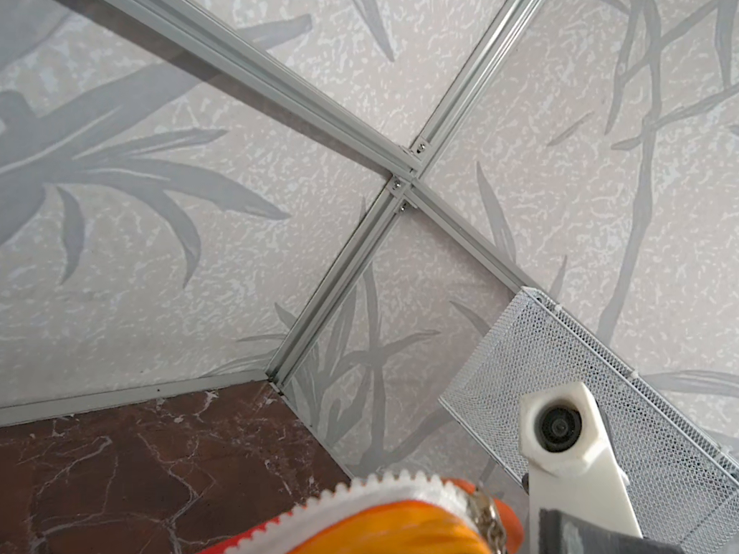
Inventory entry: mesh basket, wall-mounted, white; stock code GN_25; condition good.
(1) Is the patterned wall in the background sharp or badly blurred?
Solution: Fairly sharp
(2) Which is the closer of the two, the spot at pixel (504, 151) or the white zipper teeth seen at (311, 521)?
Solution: white zipper teeth seen at (311, 521)
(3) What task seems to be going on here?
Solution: Possibly handling an orange zippered item
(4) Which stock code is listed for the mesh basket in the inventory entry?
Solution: GN_25
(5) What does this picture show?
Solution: A tilted close view of a corner with leaf-patterned wall covering, grey metal rails, a white mesh basket, a brown marbled surface, and an orange item with a white toothed edge beside a pale plastic part.
